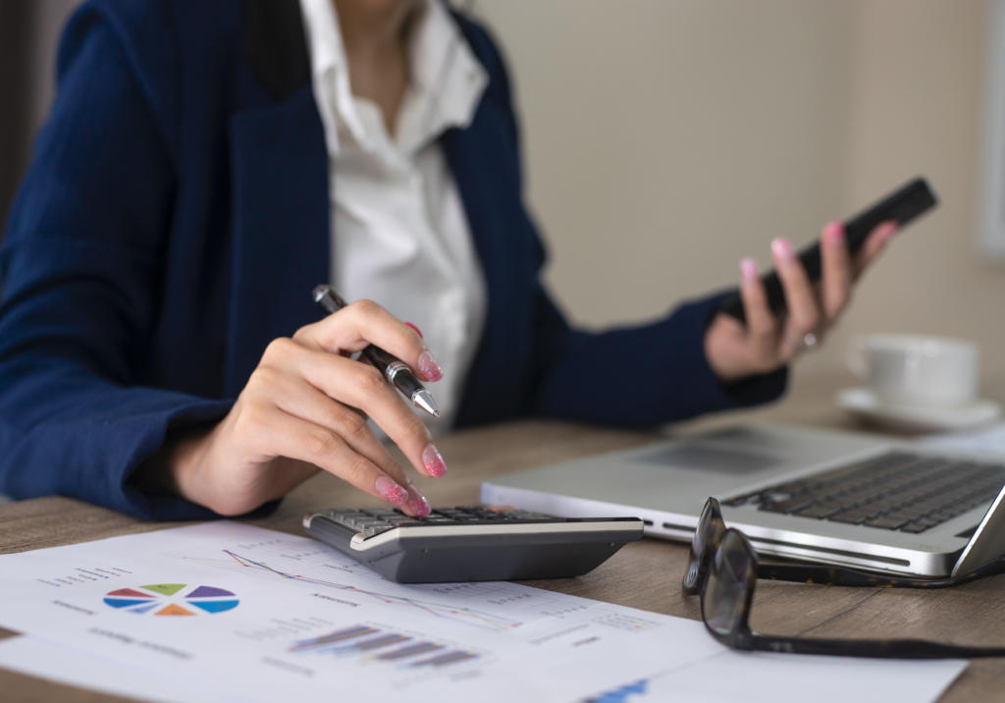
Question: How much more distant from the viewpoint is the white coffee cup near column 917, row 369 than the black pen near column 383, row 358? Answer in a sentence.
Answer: With the black pen near column 383, row 358 set to zero depth, the white coffee cup near column 917, row 369 sits at 0.541 m.

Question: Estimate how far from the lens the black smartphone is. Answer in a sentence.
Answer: Relative to the camera, the black smartphone sits at a depth of 1.072 m.

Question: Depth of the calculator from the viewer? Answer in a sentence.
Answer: The photo places the calculator at a depth of 0.709 m.

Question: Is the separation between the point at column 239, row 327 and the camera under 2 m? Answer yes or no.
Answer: Yes

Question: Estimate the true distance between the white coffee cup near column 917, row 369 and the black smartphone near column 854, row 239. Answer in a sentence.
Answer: As the crow flies, the white coffee cup near column 917, row 369 to the black smartphone near column 854, row 239 is 0.299 m.

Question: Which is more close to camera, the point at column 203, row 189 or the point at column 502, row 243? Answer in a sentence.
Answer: For the point at column 203, row 189 versus the point at column 502, row 243, closer to the camera is the point at column 203, row 189.

